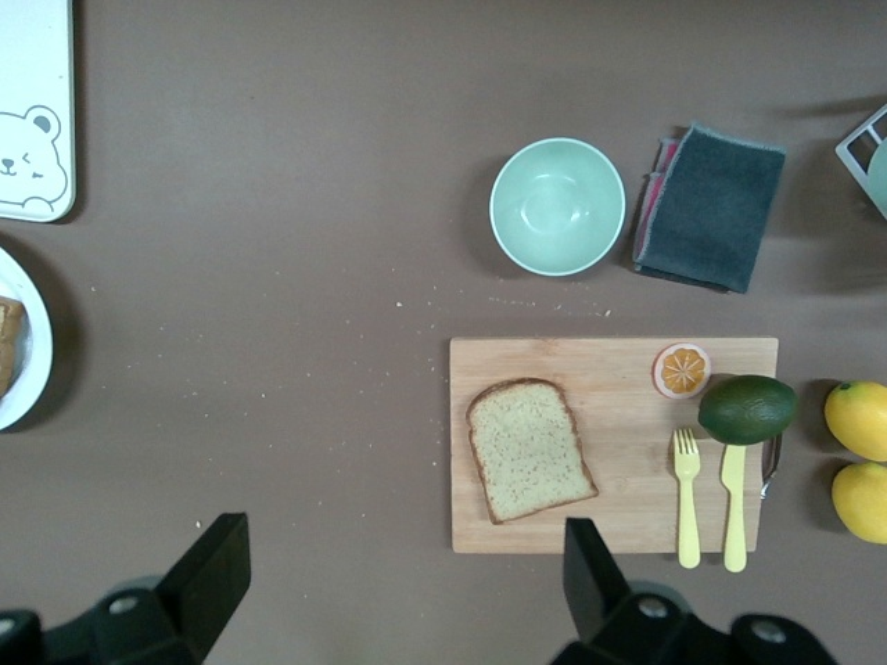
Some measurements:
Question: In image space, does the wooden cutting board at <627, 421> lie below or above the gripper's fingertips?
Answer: Above

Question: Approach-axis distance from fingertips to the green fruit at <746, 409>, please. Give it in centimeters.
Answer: Around 31.6 cm

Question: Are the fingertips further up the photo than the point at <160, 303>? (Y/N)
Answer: N

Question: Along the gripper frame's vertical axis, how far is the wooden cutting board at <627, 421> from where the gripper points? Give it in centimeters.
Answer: 7.5 cm down

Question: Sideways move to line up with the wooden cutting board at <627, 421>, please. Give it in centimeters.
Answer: 20.0 cm to the right

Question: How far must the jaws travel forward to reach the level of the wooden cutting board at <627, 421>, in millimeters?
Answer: Around 379 mm

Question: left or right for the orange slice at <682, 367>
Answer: Right

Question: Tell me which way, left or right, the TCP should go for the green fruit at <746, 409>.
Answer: Right

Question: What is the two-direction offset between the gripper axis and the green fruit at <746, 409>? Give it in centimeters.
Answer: 28.7 cm to the right / 4.5 cm down

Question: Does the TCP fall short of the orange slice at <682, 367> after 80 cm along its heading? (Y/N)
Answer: N

